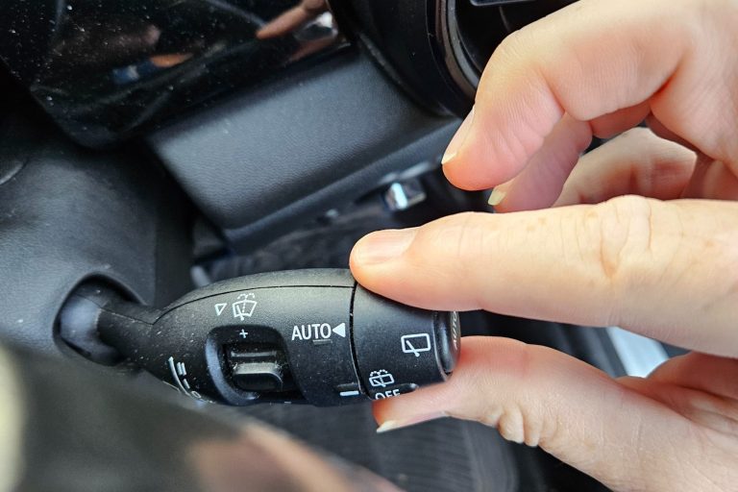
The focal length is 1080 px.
The actual length of the small black button is close to 1.3 cm.
Relative to the camera, the small black button sits at a depth of 28.6 cm.
The real width of the black plastic lever is roughly 3.3 cm.
